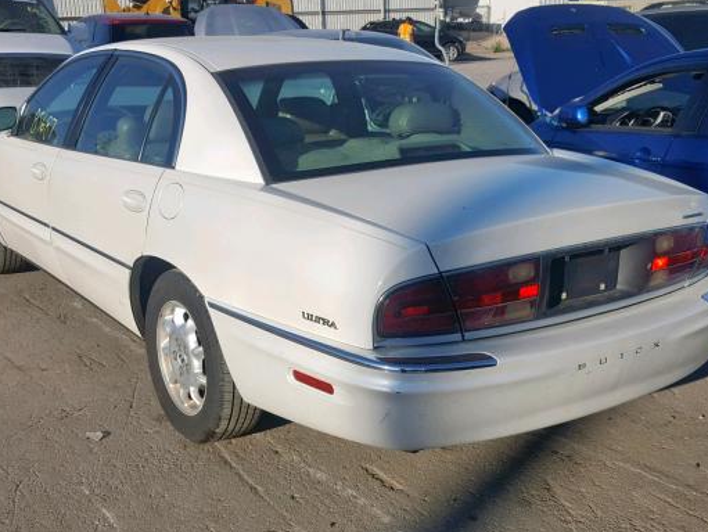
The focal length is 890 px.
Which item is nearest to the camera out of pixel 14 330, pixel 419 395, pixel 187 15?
pixel 419 395

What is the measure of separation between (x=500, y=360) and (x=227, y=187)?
1.22 m

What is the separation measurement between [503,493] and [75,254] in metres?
2.34

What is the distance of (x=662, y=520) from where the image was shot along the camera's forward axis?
3.11 metres

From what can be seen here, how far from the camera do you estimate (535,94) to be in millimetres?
6369

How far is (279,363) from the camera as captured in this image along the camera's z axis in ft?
9.74

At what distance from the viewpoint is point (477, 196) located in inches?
123

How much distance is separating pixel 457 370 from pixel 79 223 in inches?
88.0

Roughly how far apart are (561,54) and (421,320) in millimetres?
4551

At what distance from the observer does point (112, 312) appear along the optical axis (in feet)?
13.7

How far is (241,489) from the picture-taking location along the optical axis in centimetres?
334

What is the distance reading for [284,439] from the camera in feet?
12.2

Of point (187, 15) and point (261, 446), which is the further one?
point (187, 15)

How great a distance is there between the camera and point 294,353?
290 cm

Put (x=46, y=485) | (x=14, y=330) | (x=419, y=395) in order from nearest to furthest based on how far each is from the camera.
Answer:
(x=419, y=395), (x=46, y=485), (x=14, y=330)

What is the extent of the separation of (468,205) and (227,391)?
1147mm

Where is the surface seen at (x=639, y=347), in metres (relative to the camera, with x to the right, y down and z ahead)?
(1.00, 0.28, 3.12)

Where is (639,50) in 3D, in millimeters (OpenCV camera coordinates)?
(2267, -1712, 7126)

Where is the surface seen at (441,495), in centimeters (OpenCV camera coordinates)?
(32, 85, 329)

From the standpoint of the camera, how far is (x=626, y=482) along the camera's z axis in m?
3.36

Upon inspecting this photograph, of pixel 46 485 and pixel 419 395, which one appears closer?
pixel 419 395

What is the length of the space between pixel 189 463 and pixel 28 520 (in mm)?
641
